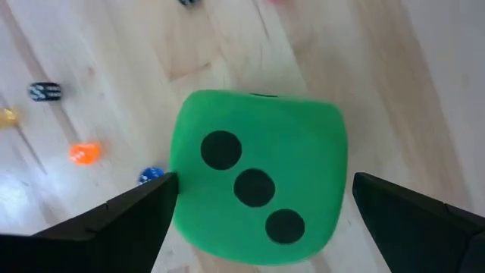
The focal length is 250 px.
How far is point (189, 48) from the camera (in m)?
0.174
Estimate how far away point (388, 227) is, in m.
0.085
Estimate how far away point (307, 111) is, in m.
0.103
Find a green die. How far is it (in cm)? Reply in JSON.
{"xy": [258, 178], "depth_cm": 10.4}
